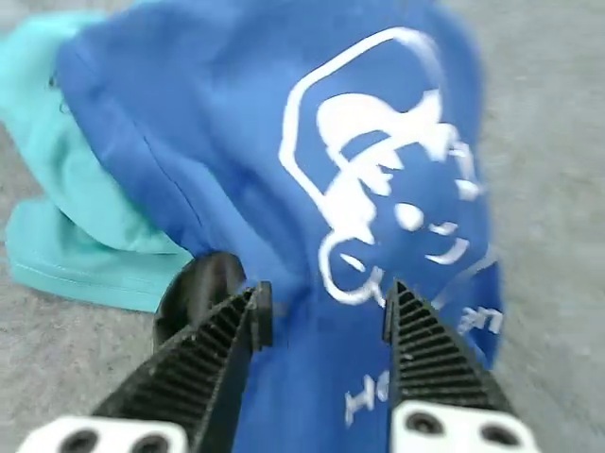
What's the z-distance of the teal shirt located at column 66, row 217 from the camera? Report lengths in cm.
22.6 cm.

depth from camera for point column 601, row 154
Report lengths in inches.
10.8 in.

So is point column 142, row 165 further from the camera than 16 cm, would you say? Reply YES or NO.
YES.

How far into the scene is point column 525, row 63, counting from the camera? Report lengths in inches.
10.9 in.

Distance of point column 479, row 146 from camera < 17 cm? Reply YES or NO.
NO.

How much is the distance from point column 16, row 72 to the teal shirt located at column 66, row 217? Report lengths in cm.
8.1 cm.

